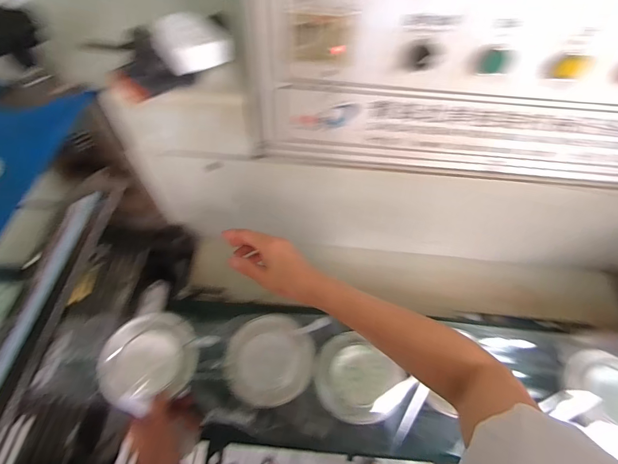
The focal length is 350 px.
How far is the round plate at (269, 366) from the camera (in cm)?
47.3
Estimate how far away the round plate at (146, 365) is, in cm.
46.4
